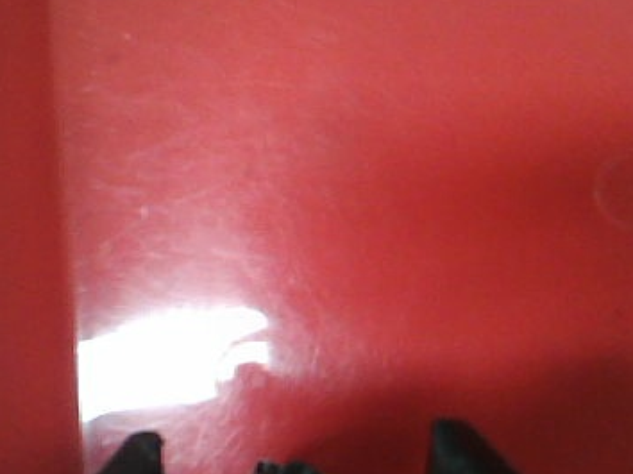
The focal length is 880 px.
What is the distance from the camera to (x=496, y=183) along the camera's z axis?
0.174 meters

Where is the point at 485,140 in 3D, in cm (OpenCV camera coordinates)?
(3.3, -1.9, 17.5)

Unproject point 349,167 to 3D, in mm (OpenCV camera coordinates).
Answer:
(7, -14, 175)

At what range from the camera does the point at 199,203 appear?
17.5cm

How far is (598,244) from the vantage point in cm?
17.2

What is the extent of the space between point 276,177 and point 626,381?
0.078 metres

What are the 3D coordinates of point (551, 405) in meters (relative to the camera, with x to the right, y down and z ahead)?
(0.045, 0.032, 0.169)

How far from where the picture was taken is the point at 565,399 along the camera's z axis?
0.169m

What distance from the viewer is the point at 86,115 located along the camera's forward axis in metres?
0.178

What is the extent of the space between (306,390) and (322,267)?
24 millimetres

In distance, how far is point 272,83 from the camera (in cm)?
17.7

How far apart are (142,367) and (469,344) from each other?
0.064m

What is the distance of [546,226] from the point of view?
17.3 cm

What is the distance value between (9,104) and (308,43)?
60mm

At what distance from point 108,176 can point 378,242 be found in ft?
0.183

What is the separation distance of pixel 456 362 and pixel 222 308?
0.047 metres

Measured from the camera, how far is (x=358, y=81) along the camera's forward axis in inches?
6.95

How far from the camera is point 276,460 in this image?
0.170m
